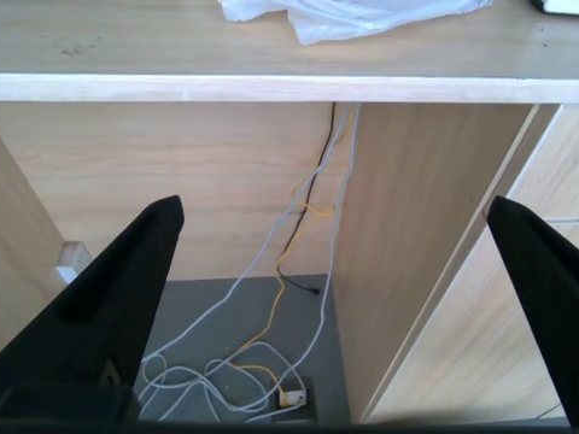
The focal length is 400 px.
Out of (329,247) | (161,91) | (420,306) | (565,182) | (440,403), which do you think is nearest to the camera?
(161,91)

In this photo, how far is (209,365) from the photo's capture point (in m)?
1.052

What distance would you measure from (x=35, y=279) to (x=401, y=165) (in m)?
0.847

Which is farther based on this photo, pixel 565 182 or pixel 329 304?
pixel 329 304

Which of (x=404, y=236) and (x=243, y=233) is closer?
(x=404, y=236)

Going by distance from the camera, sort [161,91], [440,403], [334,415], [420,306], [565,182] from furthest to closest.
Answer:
[334,415]
[440,403]
[420,306]
[565,182]
[161,91]

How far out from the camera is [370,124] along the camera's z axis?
0.715 m

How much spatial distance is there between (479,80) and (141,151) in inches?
29.59

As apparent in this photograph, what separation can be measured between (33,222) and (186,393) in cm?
55.2

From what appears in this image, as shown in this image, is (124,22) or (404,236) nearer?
(124,22)

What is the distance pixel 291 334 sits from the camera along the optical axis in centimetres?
110.0

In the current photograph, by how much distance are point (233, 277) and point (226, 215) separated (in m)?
0.278

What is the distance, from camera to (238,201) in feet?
3.234

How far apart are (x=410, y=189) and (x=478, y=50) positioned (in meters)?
0.279

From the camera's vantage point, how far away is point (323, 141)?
86.2cm

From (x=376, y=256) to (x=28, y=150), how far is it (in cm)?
75.2

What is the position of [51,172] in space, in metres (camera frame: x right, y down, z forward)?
(-0.529, -0.097, 0.898)

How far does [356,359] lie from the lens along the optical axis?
2.932 feet

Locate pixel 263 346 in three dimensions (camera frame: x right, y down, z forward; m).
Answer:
(-0.071, 0.359, 1.083)

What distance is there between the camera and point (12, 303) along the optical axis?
2.749 feet

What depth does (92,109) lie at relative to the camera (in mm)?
794

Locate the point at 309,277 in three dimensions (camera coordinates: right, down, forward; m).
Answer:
(0.062, 0.190, 1.209)

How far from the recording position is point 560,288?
0.090 meters
